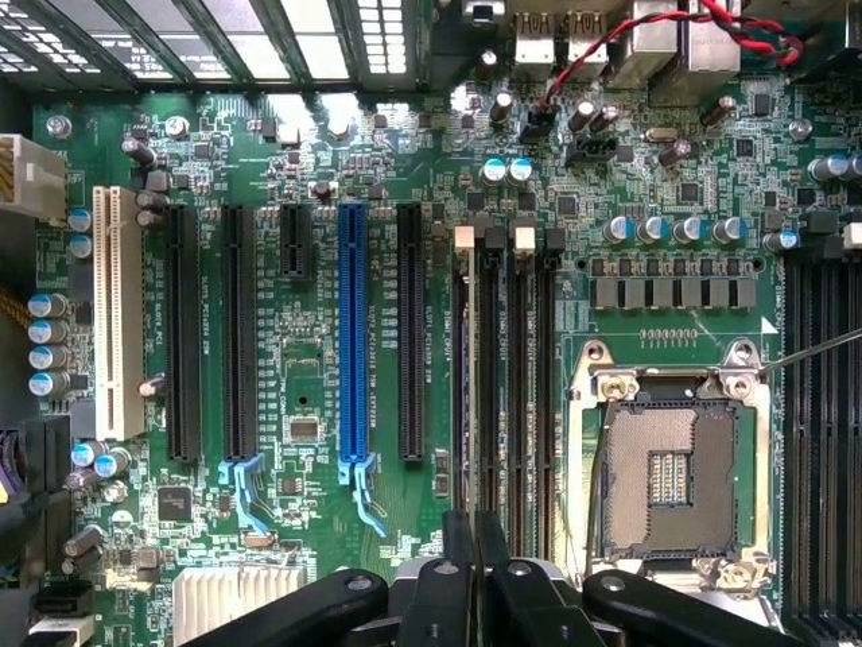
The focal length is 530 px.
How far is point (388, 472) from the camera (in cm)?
19.5
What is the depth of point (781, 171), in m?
0.196
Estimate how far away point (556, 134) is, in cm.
19.5
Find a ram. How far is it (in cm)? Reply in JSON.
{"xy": [466, 378], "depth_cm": 19.3}
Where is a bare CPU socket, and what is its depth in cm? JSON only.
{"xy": [667, 472], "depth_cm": 19.6}
